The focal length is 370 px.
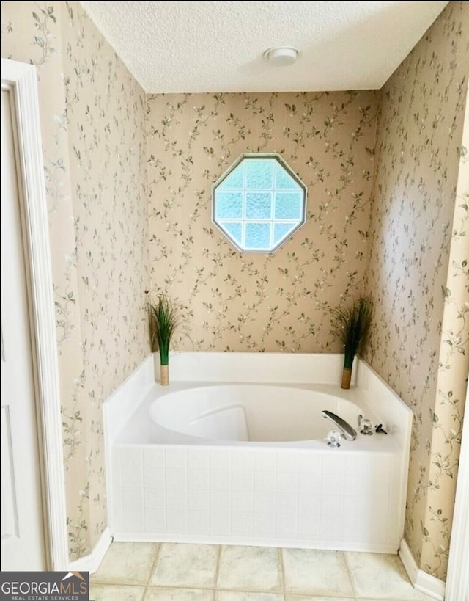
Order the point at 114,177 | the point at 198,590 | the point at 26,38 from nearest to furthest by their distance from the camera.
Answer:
the point at 26,38 < the point at 198,590 < the point at 114,177

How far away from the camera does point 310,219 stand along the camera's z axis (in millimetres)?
2342

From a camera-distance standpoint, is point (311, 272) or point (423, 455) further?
point (311, 272)

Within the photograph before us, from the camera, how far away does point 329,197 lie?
7.63 ft

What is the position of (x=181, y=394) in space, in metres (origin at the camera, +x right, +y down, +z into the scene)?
(-0.34, 0.59, 2.31)

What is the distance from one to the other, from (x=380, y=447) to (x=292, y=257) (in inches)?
47.6

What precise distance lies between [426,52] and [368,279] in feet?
3.94

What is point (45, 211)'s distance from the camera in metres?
0.85

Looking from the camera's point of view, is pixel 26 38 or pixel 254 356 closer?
pixel 26 38

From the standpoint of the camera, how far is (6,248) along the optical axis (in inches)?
25.1

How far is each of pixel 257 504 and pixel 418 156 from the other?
173cm

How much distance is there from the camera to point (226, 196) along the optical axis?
2.35 m

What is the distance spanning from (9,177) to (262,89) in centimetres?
175

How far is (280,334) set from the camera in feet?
8.07

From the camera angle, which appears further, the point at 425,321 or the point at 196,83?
the point at 196,83

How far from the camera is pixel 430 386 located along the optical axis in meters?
1.44

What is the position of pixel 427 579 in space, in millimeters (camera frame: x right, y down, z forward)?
(775, 1118, 1472)

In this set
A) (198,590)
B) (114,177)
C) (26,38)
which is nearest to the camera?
(26,38)

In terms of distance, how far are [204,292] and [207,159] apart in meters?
0.85

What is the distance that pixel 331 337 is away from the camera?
96.1 inches

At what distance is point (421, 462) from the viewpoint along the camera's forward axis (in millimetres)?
1513

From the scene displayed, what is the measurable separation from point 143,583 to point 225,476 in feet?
1.69

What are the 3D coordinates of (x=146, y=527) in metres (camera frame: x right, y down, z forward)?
(-0.41, 1.07, 1.72)
